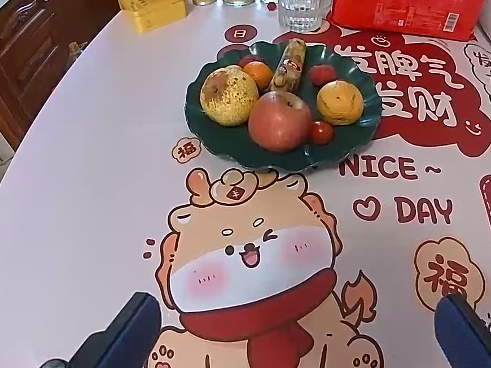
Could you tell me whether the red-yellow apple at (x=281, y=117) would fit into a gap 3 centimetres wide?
no
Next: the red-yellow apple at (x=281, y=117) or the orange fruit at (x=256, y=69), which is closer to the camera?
Looks like the red-yellow apple.
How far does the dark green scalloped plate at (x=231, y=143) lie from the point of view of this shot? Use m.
Somewhere near 0.382 metres.
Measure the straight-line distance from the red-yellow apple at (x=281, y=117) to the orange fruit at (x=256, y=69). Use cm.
~10.6 centimetres
